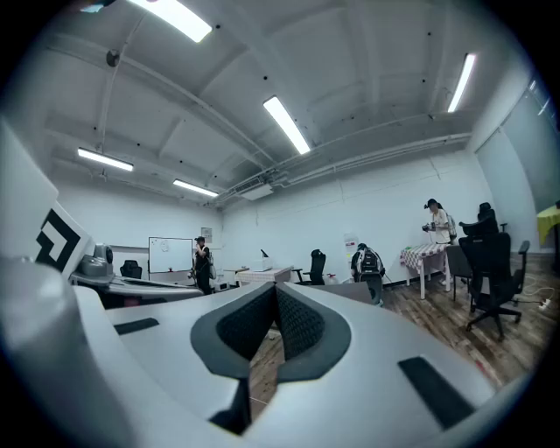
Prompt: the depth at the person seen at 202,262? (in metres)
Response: About 3.229 metres.

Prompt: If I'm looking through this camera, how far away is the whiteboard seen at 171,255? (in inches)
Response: Looks like 112.3 inches.

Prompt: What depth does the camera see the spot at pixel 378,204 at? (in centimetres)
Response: Roughly 246.5 centimetres from the viewpoint.

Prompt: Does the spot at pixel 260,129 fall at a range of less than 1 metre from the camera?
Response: No.

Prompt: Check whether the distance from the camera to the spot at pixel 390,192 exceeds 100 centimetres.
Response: Yes.

